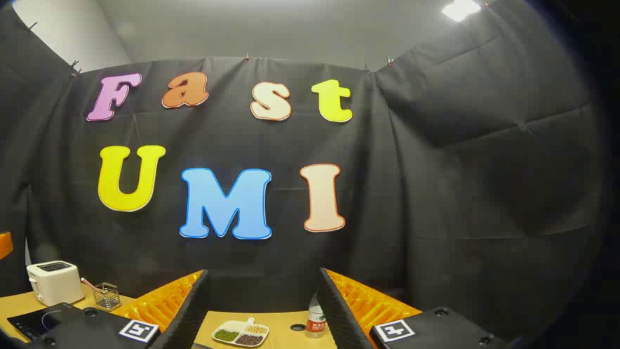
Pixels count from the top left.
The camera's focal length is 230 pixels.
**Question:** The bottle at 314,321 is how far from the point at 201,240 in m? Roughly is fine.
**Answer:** Roughly 0.53 m.

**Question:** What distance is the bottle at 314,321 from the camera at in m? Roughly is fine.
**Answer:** Roughly 0.54 m.

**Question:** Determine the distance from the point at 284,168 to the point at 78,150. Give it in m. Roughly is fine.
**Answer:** Roughly 1.02 m.

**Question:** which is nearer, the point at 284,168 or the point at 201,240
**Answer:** The point at 201,240.

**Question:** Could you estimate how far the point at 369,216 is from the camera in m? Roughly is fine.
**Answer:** Roughly 0.91 m.

